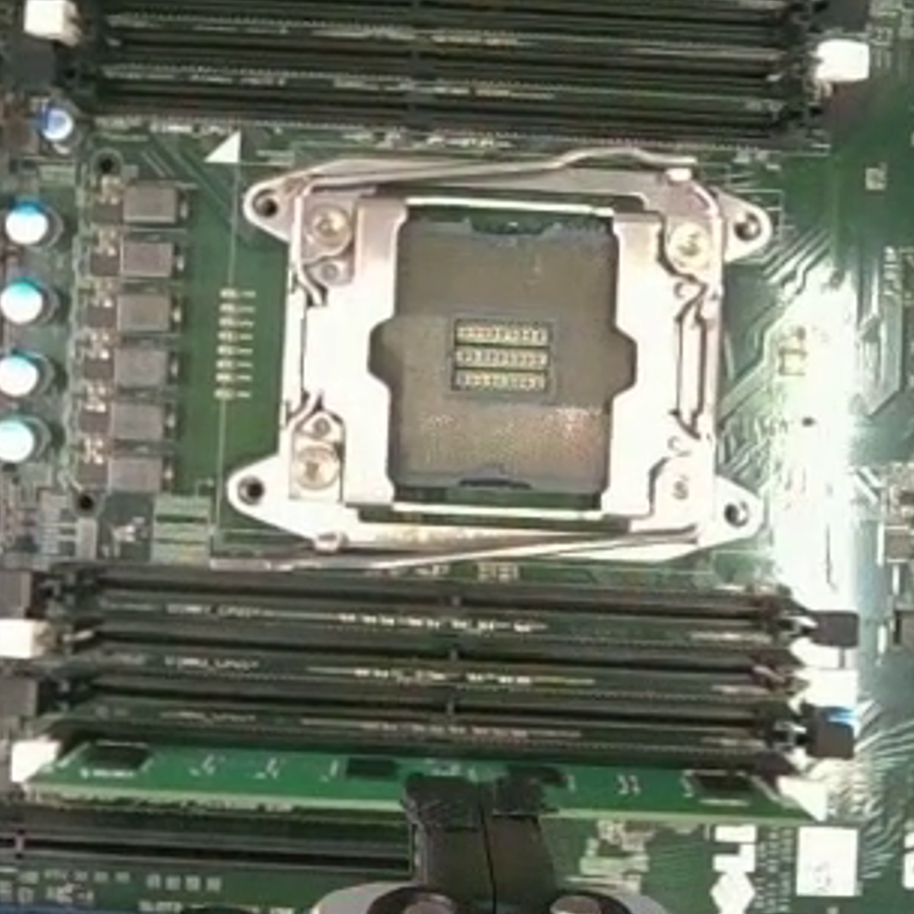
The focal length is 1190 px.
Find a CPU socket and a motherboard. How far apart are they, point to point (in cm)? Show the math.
CPU socket: at (503, 323), depth ≈ 23.0 cm
Motherboard: at (383, 338), depth ≈ 22.9 cm
Offset in the image plane ≈ 2.3 cm
Depth offset = 23.0 - 22.9 = 0.1 cm
Straight-line distance = √(offset in the image plane² + depth offset²) = √(2.3² + 0.1²) = 2.3 cm
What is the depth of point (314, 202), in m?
0.229
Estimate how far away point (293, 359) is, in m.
0.229
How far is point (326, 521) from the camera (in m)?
0.229
